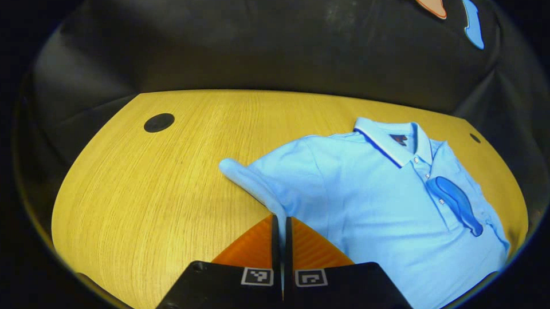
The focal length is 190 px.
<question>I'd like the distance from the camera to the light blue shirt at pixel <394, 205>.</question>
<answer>around 0.166 m</answer>
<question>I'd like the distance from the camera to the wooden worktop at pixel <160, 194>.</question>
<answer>around 0.160 m</answer>
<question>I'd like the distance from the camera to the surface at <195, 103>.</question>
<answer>around 0.305 m</answer>
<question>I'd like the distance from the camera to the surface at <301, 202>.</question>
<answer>around 0.172 m</answer>
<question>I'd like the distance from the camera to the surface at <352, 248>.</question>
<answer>around 0.133 m</answer>
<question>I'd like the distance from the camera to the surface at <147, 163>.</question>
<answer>around 0.187 m</answer>
